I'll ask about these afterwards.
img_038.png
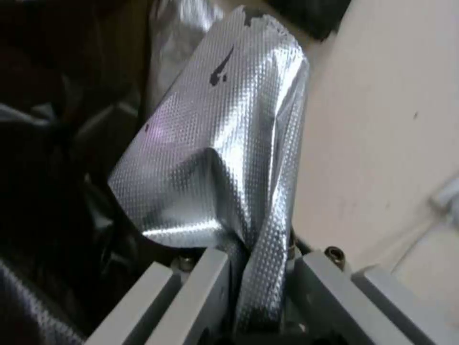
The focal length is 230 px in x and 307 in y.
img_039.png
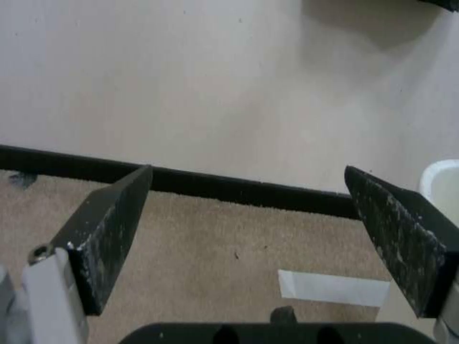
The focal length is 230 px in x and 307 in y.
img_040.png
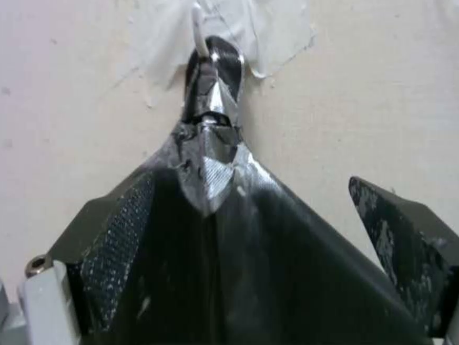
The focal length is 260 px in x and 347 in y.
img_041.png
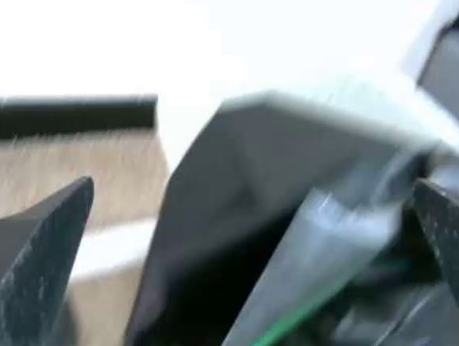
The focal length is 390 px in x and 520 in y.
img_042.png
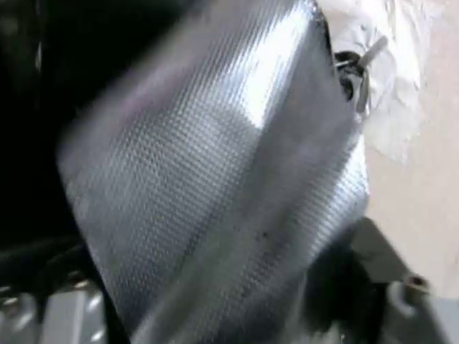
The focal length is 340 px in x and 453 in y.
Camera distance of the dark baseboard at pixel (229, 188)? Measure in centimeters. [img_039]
57.5 cm.
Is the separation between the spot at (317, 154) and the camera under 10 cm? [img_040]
No.
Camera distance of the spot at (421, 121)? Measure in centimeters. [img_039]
51.0 cm.
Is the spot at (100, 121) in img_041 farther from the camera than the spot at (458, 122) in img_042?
Yes.
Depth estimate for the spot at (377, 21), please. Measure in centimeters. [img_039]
44.0 cm.
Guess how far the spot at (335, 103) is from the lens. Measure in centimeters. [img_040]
17.5 cm.
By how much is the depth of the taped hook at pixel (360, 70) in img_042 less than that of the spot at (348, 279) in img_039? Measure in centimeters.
19.3 cm.
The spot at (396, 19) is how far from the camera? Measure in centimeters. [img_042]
28.8 cm.
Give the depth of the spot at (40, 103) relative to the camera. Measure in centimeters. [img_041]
54.2 cm.
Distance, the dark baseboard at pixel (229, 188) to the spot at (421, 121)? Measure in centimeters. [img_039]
44.3 cm.
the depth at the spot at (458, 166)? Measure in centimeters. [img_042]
29.0 cm.
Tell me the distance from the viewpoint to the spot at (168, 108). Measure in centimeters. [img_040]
21.4 cm.
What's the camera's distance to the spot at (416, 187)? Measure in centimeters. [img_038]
43.4 cm.
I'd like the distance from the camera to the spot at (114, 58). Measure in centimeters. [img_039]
47.9 cm.
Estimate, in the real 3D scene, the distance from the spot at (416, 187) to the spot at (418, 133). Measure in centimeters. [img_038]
8.3 cm.
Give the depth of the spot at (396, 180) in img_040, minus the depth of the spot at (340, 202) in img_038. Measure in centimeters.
-34.7 cm.
